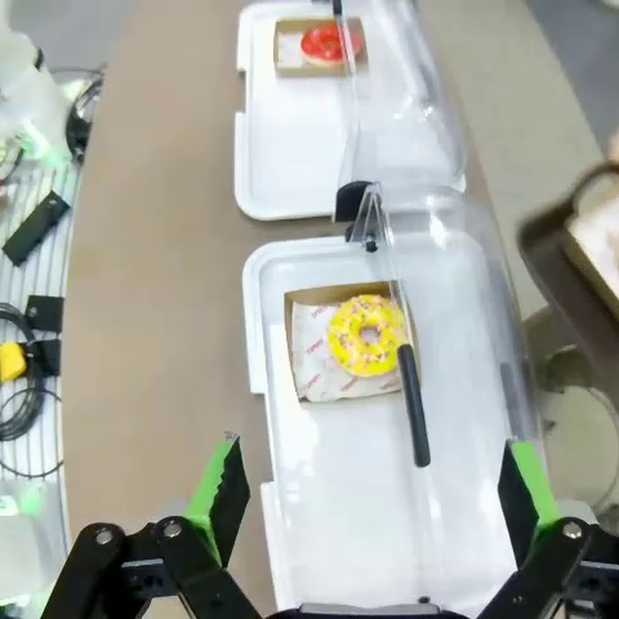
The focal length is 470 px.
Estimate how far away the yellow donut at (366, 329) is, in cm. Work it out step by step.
Physical size: about 9.4 cm
Opposite edges: (366, 294), (366, 377)
Size in the image = 377 - 294 = 83 px
Distance from the camera = focal length * physical size / size in the image = 470 * 9.4 / 83 = 53.2 cm
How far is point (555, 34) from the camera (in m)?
2.032
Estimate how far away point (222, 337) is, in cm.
54.4
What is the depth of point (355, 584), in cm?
46.0
